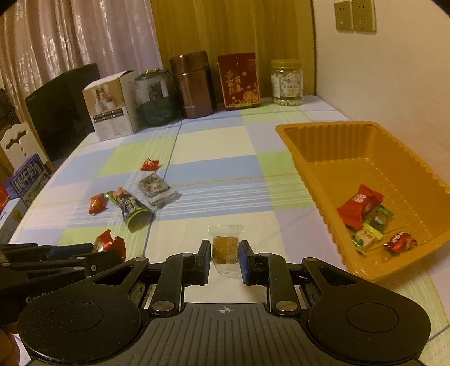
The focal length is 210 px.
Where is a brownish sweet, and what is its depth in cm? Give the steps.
Position in the image: (225, 247)
Edge pixels: (225, 236), (225, 263)
Span in pixels = 263 − 236 = 27 px
Actual span ≈ 1.7 cm
Depth = focal length × actual span ÷ span in pixels = 210 × 1.7 ÷ 27 = 13.2 cm
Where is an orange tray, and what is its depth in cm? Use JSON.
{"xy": [335, 156], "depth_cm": 33.3}
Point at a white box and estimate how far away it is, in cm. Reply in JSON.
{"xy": [108, 97], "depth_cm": 48.1}
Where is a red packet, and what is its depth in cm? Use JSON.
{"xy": [238, 75], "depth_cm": 51.3}
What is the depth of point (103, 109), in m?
0.503
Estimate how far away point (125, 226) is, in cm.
28.7
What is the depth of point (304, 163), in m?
0.232
